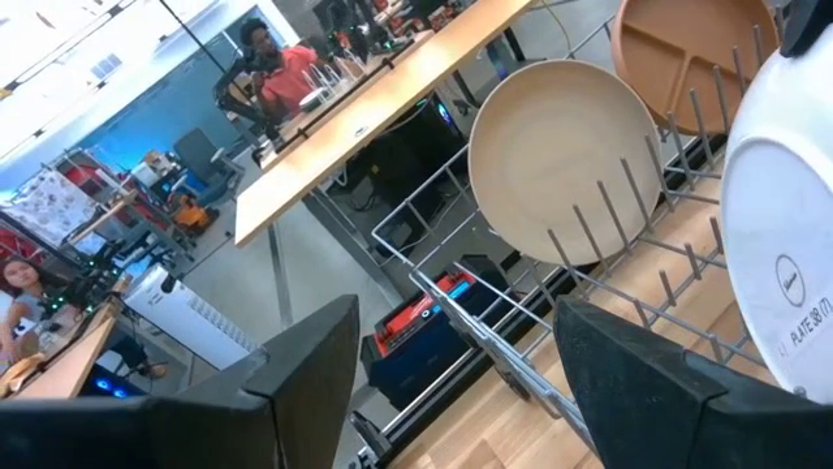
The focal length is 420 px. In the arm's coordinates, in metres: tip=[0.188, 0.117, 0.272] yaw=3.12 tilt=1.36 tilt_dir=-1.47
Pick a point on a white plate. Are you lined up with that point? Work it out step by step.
White plate: at (788, 261)
Going straight down, the gripper lands: below the picture
Offset right in the picture ≈ 0.116 m
Offset up in the picture ≈ 0.072 m
Picture right, in the arm's axes = (cos(yaw), sin(yaw)) = (cos(3.12), sin(3.12)) = (-1.000, 0.022)
Picture up, in the arm's axes = (-sin(yaw), cos(yaw)) = (-0.022, -1.000)
Move = offset right × picture right + offset up × picture up = 0.116 × (-1.000, 0.022) + 0.072 × (-0.022, -1.000) = (-0.118, -0.069) m
Target = tip + move = (0.188, 0.117) + (-0.118, -0.069) = (0.070, 0.048) m
Distance to move = √((-0.118)² + (-0.069)²) = 0.137 m
Lined up (within 0.02 m)? 0.137 ≥ 0.02, so no
